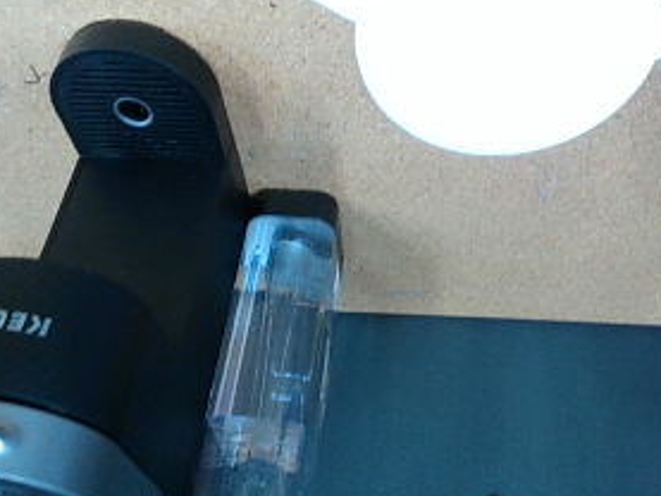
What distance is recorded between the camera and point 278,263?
620 millimetres

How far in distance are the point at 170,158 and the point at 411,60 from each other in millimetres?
420

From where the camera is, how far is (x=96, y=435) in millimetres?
378

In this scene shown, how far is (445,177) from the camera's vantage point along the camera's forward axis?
1.993ft

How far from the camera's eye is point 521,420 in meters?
0.721

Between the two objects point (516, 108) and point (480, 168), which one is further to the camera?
point (480, 168)

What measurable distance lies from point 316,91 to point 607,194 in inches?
10.14

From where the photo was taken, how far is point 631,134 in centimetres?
54.3

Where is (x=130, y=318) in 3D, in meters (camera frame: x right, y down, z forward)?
(-0.112, 0.040, 0.415)

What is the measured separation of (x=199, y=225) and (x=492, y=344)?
37.1 centimetres

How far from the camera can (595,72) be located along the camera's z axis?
181mm

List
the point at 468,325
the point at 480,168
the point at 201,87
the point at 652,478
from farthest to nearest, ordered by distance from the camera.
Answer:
the point at 468,325
the point at 652,478
the point at 480,168
the point at 201,87

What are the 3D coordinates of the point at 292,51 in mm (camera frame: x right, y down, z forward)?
(-27, -138, 516)

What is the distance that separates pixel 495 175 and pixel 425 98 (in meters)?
0.420

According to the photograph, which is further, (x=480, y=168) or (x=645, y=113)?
(x=480, y=168)

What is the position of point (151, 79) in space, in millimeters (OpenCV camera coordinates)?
(-124, -116, 514)

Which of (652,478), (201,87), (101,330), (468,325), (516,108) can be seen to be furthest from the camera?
(468,325)

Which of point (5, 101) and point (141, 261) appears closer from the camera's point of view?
point (141, 261)

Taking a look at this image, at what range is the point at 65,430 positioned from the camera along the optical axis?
36.5 centimetres

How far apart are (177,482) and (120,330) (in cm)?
13.8

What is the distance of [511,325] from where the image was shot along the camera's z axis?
2.561 ft

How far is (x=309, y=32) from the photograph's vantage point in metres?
0.502

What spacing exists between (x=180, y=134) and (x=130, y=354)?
0.204m
